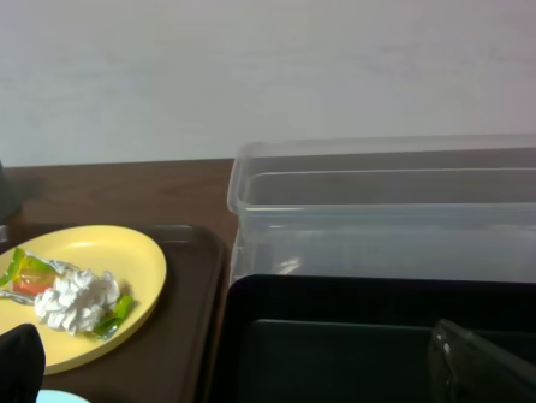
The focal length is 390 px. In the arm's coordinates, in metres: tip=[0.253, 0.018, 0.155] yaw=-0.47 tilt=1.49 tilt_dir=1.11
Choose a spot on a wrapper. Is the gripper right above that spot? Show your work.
Wrapper: pixel (21, 276)
Where the gripper would land: below the image
Offset right in the image ≈ -0.207 m
Offset up in the image ≈ 0.217 m
Image right, in the arm's axes = (cos(yaw), sin(yaw)) = (cos(-0.47), sin(-0.47)) = (0.892, -0.453)
Image up, in the arm's axes = (-sin(yaw), cos(yaw)) = (0.453, 0.892)
Move = offset right * image right + offset up * image up = -0.207 * (0.892, -0.453) + 0.217 * (0.453, 0.892) = (-0.086, 0.287) m
Target = tip + move = (0.253, 0.018) + (-0.086, 0.287) = (0.167, 0.305) m
Length of the move = sqrt((-0.086)^2 + 0.287^2) = 0.300 m
Lined up (within 0.02 m)? 0.300 >= 0.02, so no
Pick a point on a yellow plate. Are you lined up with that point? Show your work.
Yellow plate: pixel (132, 258)
Where the gripper would land: below the image
Offset right in the image ≈ -0.113 m
Offset up in the image ≈ 0.256 m
Image right, in the arm's axes = (cos(yaw), sin(yaw)) = (cos(-0.47), sin(-0.47)) = (0.892, -0.453)
Image up, in the arm's axes = (-sin(yaw), cos(yaw)) = (0.453, 0.892)
Move = offset right * image right + offset up * image up = -0.113 * (0.892, -0.453) + 0.256 * (0.453, 0.892) = (0.015, 0.280) m
Target = tip + move = (0.253, 0.018) + (0.015, 0.280) = (0.268, 0.298) m
Length of the move = sqrt(0.015^2 + 0.280^2) = 0.280 m
Lined up (within 0.02 m)? 0.280 >= 0.02, so no
